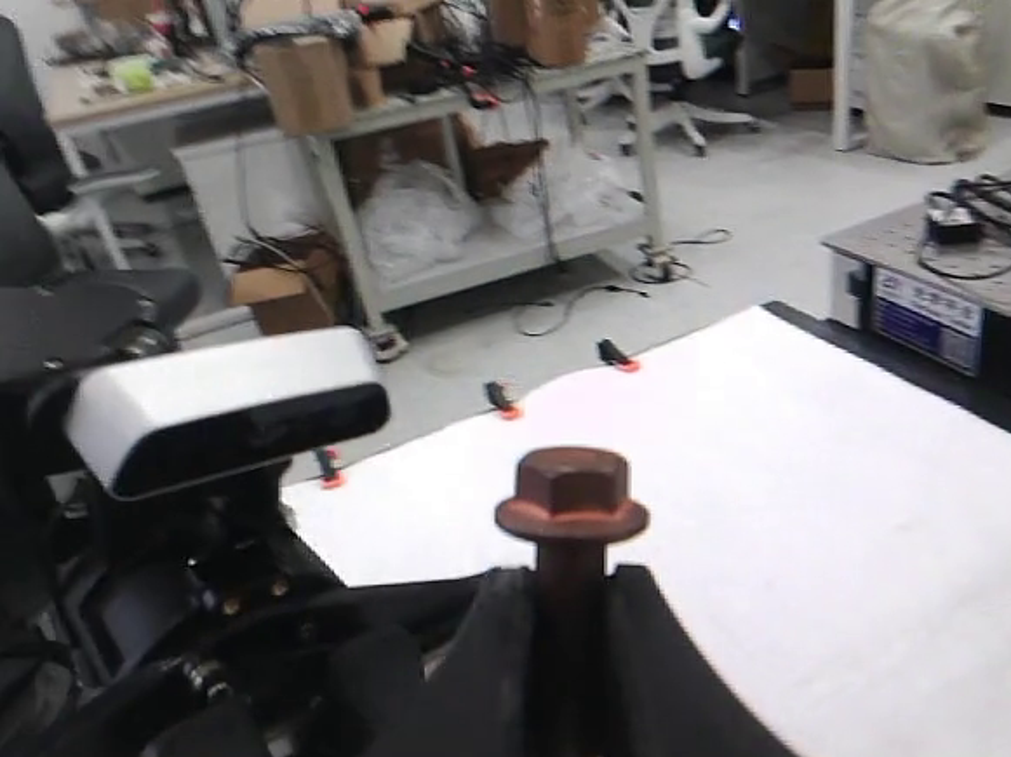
Width-wise, the brown cardboard box at x=303, y=70 comes in at 18.1 cm.
Looking at the copper bolt at x=569, y=505 and the brown cardboard box at x=303, y=70, the one further back is the brown cardboard box.
A string stretched from the white cloth at x=883, y=564 to the brown cardboard box at x=303, y=70 would measure 178.3 cm.
The depth at the white cloth at x=883, y=564 is 55.1 cm.
